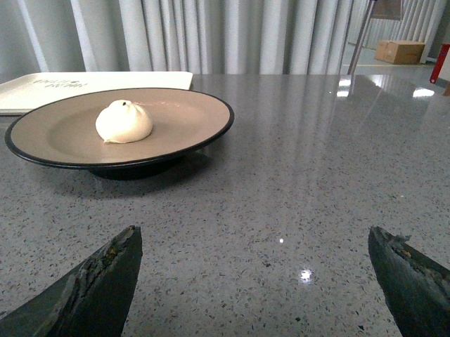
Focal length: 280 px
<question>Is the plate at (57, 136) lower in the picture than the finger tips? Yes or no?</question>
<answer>no</answer>
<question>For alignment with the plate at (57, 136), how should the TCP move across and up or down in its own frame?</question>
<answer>left by 0.189 m / down by 0.047 m</answer>
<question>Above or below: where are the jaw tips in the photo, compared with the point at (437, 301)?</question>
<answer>above</answer>
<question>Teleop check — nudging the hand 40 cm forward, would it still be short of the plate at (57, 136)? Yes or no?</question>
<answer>no</answer>
